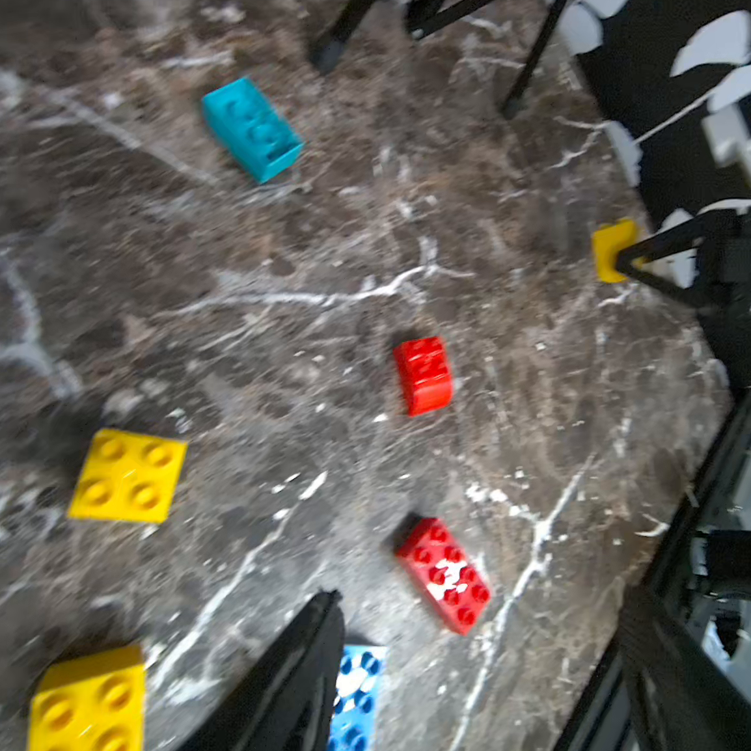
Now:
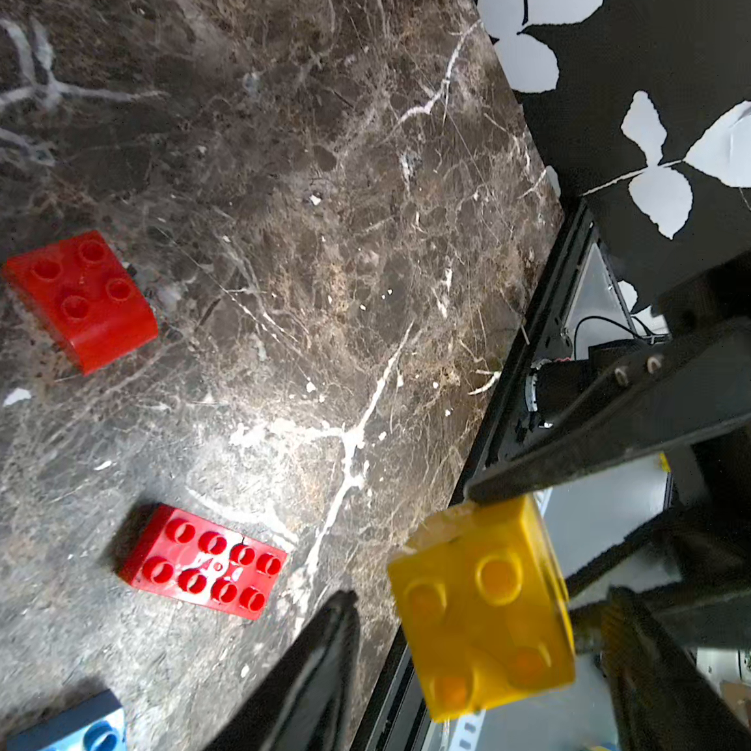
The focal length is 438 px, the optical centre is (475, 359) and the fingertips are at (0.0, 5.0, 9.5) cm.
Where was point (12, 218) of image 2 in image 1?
[401, 326]
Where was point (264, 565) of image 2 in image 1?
[476, 592]
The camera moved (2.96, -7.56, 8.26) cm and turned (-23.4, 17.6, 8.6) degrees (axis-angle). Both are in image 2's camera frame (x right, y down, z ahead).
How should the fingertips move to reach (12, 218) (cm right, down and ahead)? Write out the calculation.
Match in image 1: (401, 326)
Lens distortion: small
Without the rotation = (401, 326) rotated by (23.4, -17.6, -8.6) degrees = (207, 139)
Shift in x = 207 - 12 = 195 px
Pixels from centre = 207 - 475 = -268 px
Depth = (focal length * move right - pixels from centre * move ahead) / shift = (438 * 2.96 - (-268) * 8.26) / 195 = (1296.48 - (-2213.68)) / 195 = 3510.16 / 195 = 18.0 cm
Right of the camera: about -19.1 cm
Down from the camera: about -5.4 cm
From the fingertips = (right, down, depth) - fingertips = (-19.1, -5.4, 18.0) - (0.0, 5.0, 9.5) = (-19.1, -10.4, 8.5) cm
Between the fingers? no
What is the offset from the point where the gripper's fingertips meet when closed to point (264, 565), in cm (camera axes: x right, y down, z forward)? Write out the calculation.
Match in image 1: (476, 592)
Lens distortion: small
Without the rotation = (476, 592) rotated by (23.4, -17.6, -8.6) degrees = (364, 405)
Shift in y = 405 - 565 = -160 px
Pixels from centre = 405 - 359 = 46 px
Depth = (focal length * move down - pixels from centre * move ahead) / shift = (438 * (-7.56) - 46 * 8.26) / (-160) = (-3311.28 - 379.96) / (-160) = -3691.24 / (-160) = 23.1 cm
Right of the camera: about -11.1 cm
Down from the camera: about 10.2 cm
From the fingertips = (right, down, depth) - fingertips = (-11.1, 10.2, 23.1) - (0.0, 5.0, 9.5) = (-11.1, 5.2, 13.6) cm
Between the fingers? no
